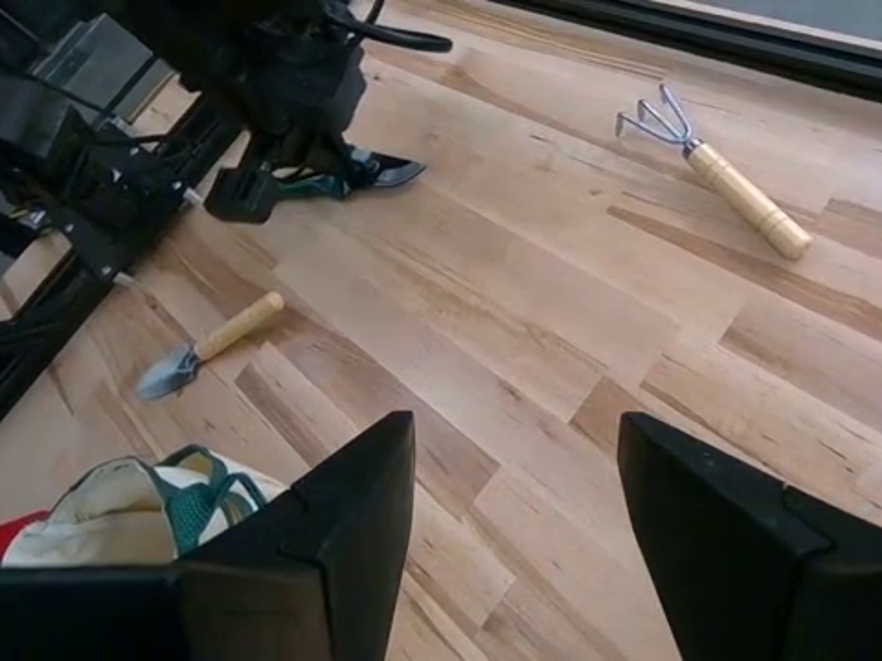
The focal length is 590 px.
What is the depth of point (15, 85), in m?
0.48
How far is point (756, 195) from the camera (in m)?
0.35
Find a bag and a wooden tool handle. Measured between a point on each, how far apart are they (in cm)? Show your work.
Bag: pixel (138, 513), depth ≈ 34.6 cm
Wooden tool handle: pixel (776, 226), depth ≈ 34.5 cm
Offset in the image plane ≈ 41.1 cm
Depth offset = 34.6 - 34.5 = 0.1 cm
Total distance = sqrt(offset in the image plane^2 + depth offset^2) = sqrt(41.1^2 + 0.1^2) = 41.1 cm
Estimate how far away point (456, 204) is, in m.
0.47
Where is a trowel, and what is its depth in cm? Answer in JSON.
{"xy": [175, 369], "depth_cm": 50.6}
